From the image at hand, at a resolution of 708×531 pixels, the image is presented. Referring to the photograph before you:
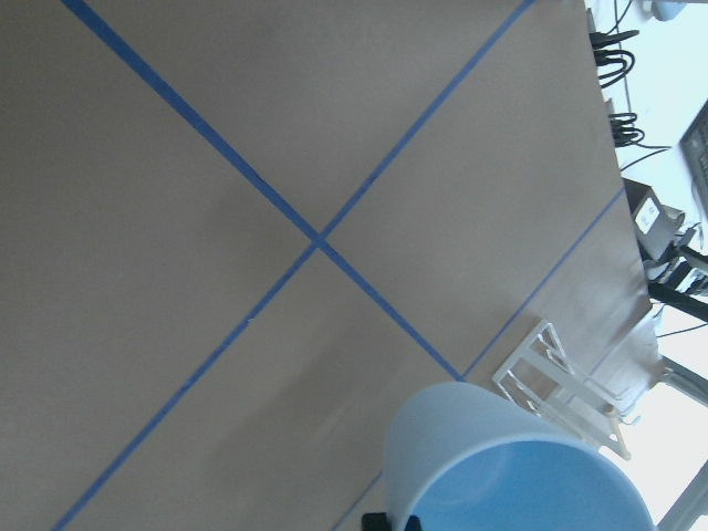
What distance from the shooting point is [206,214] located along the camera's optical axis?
43.0cm

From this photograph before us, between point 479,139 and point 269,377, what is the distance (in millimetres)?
351

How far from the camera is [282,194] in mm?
464

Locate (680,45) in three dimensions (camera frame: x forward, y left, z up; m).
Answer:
(0.922, -0.589, 0.402)

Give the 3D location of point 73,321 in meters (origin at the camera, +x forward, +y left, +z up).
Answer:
(0.404, 0.221, -0.042)

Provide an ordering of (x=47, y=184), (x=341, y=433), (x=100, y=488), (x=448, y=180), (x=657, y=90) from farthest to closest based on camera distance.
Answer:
(x=657, y=90), (x=341, y=433), (x=448, y=180), (x=100, y=488), (x=47, y=184)

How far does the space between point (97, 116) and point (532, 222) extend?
556 millimetres

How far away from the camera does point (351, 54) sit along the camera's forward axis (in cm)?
44.4

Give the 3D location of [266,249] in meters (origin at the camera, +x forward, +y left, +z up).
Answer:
(0.479, 0.082, 0.018)

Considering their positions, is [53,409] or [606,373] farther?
[606,373]

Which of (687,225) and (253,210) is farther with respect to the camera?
(687,225)

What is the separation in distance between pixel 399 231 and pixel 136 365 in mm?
297

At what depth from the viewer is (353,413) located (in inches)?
26.11

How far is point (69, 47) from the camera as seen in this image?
1.075 ft

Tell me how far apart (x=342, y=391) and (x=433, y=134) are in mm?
320

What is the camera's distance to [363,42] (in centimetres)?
44.5

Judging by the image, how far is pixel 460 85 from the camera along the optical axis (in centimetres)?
53.1

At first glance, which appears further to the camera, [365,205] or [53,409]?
[365,205]

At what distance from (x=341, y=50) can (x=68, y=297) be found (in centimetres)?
29.7

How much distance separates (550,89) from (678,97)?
1.848ft

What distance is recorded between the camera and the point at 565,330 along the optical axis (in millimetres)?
917

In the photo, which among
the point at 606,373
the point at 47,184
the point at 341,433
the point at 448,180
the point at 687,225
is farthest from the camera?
the point at 687,225

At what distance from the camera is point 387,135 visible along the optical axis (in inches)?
19.85
